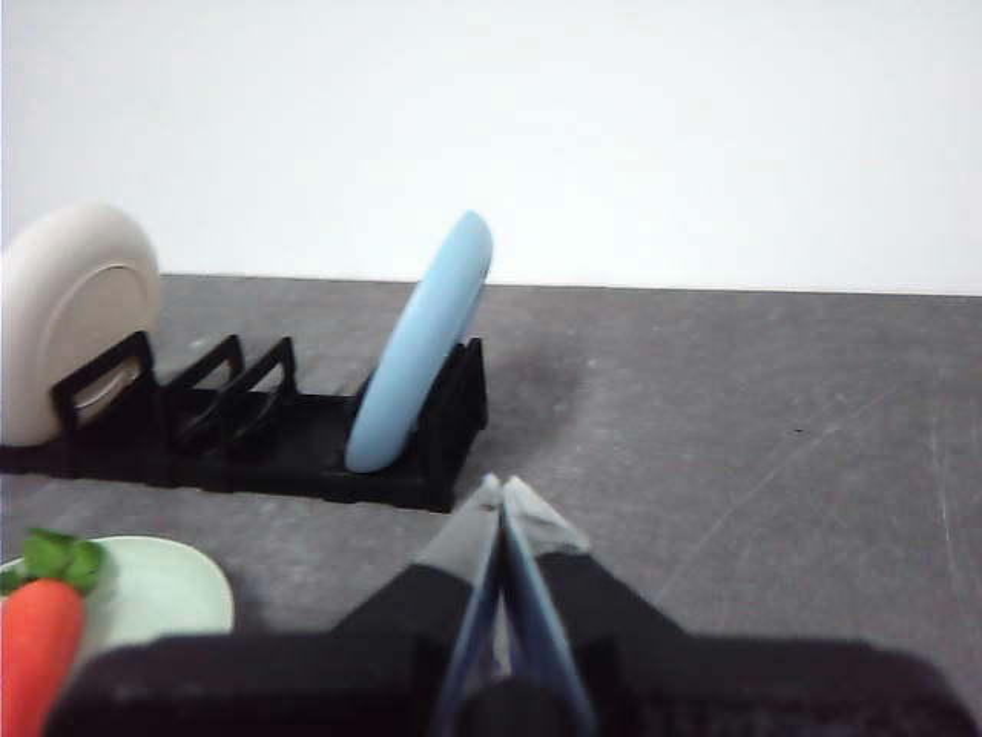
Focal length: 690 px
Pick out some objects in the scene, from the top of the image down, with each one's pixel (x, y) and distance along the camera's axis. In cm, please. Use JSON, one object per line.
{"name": "beige plate", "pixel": [83, 278], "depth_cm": 48.6}
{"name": "blue plate", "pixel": [439, 310], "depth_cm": 40.0}
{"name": "black dish rack", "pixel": [226, 424], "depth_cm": 48.7}
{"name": "light green plate", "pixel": [148, 588], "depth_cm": 41.9}
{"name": "orange carrot", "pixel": [42, 621], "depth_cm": 36.5}

